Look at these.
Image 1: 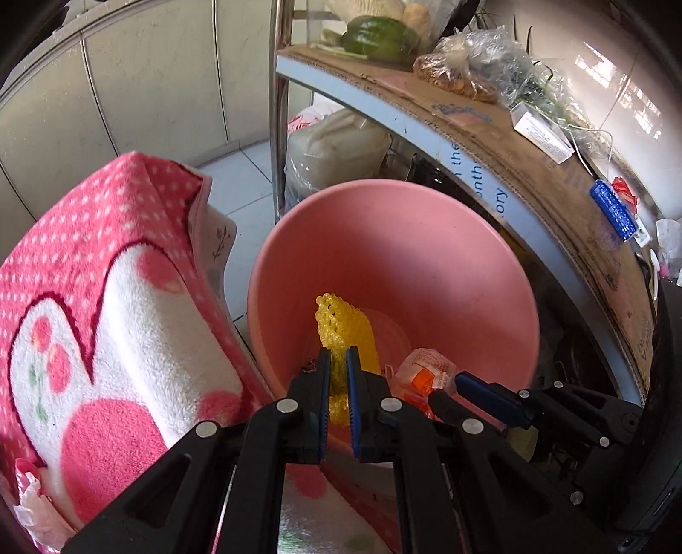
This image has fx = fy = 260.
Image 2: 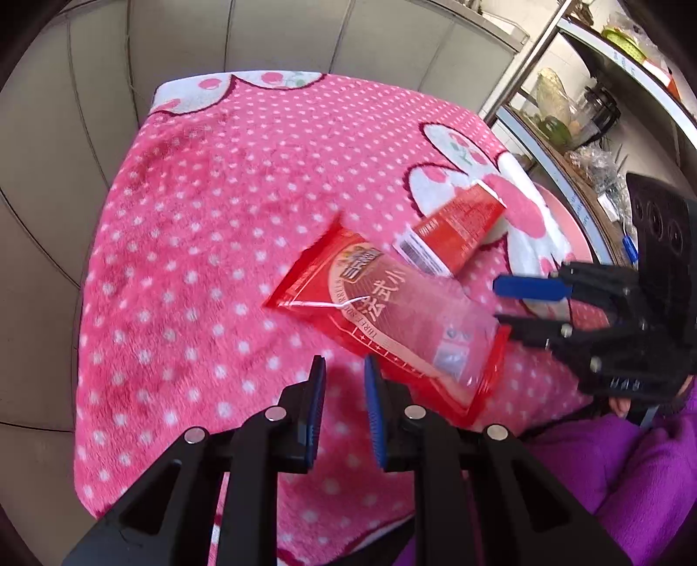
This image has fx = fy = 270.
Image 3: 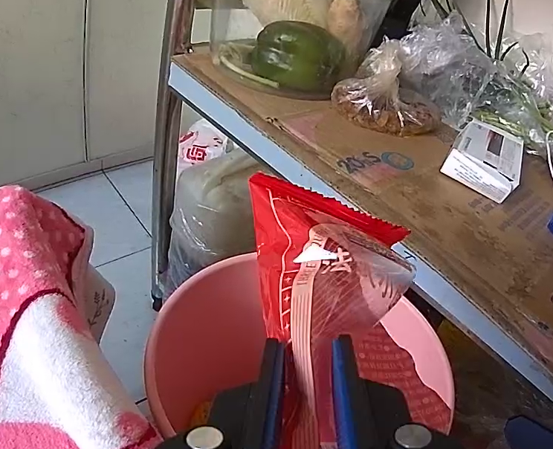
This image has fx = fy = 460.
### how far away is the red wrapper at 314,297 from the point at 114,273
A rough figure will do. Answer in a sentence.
From the point at 114,273 to the red wrapper at 314,297 it is 0.88m.

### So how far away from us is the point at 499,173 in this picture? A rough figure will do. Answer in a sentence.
From where the picture was taken, the point at 499,173 is about 0.38m away.

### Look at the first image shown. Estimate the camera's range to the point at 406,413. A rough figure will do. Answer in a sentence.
Along the camera's viewing axis, the point at 406,413 is 0.07m out.

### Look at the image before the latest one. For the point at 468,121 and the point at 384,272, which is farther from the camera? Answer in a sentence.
Of the two, the point at 468,121 and the point at 384,272, the farther is the point at 468,121.

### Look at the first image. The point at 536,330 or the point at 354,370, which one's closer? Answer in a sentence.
In the depth comparison of the point at 354,370 and the point at 536,330, the closer one is the point at 354,370.

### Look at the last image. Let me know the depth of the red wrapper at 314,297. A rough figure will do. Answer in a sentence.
The red wrapper at 314,297 appears at a camera distance of 0.14m.

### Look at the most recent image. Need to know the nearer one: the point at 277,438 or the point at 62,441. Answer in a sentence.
Between the point at 277,438 and the point at 62,441, the one closer to the camera is the point at 277,438.

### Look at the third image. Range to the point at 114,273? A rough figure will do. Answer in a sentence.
The distance from the camera to the point at 114,273 is 0.94m.

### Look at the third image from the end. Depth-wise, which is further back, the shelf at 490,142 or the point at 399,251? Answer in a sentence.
Ranking the shelf at 490,142 and the point at 399,251 by depth, the farther comes out as the point at 399,251.

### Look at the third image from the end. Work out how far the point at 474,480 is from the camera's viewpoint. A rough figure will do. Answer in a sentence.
The camera is separated from the point at 474,480 by 0.05m.

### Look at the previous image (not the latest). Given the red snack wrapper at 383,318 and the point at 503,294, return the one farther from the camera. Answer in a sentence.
Of the red snack wrapper at 383,318 and the point at 503,294, the camera is farther from the point at 503,294.

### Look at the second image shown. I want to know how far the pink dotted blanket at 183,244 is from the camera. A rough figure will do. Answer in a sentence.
From the lens, the pink dotted blanket at 183,244 is about 0.14m away.

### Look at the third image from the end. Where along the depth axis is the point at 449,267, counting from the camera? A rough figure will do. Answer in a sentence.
The z-distance from the camera to the point at 449,267 is 0.27m.

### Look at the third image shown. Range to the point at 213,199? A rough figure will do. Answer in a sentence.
From the lens, the point at 213,199 is about 0.61m away.

